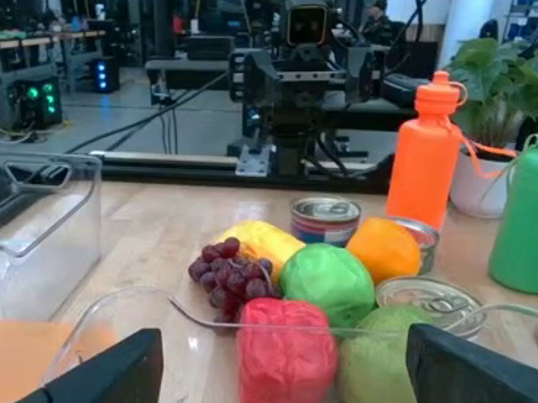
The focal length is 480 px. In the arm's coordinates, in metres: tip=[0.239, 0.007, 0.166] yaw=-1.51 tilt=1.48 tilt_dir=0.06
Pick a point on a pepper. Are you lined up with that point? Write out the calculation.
Pepper: pixel (285, 355)
Spot straight below the gripper: below the image
Gap right in the image ≈ 0.022 m
Gap up in the image ≈ 0.153 m
Image right, in the arm's axes = (cos(yaw), sin(yaw)) = (cos(-1.51), sin(-1.51)) = (0.061, -0.998)
Image up, in the arm's axes = (-sin(yaw), cos(yaw)) = (0.998, 0.061)
Move = gap right · image right + gap up · image up = 0.022 · (0.061, -0.998) + 0.153 · (0.998, 0.061) = (0.154, -0.013) m
Target = tip + move = (0.239, 0.007) + (0.154, -0.013) = (0.393, -0.006) m
Distance to move = √(0.154² + (-0.013)²) = 0.155 m
Lined up (within 0.02 m)? 0.155 ≥ 0.02, so no
